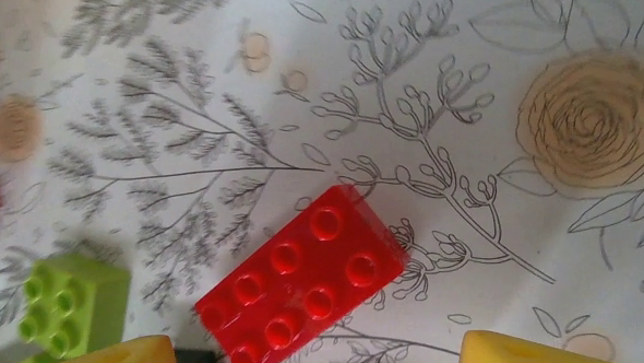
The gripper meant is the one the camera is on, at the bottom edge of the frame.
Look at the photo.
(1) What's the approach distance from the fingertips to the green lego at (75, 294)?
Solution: 5.4 cm
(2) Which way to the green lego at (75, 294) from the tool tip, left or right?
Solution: left
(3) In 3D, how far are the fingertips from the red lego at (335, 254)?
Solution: 3.3 cm
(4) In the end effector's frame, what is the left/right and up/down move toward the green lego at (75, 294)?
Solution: left 8.6 cm and down 2.6 cm
